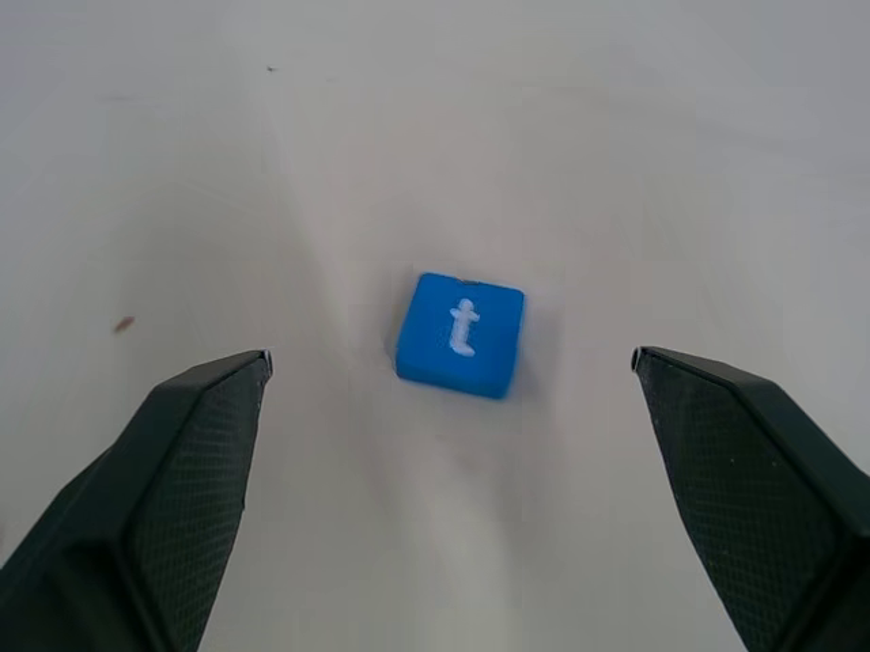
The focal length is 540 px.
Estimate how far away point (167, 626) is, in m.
0.06
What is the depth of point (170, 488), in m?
0.06
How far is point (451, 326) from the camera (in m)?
0.15
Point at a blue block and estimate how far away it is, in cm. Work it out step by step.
Location: (460, 329)
Opposite edges: (404, 323), (517, 346)
Apparent size = √((517 − 404)² + (346 − 323)²) = 115 px
Physical size ≈ 3.2 cm
Distance = focal length × physical size / apparent size = 540 × 3.2 / 115 = 15.0 cm
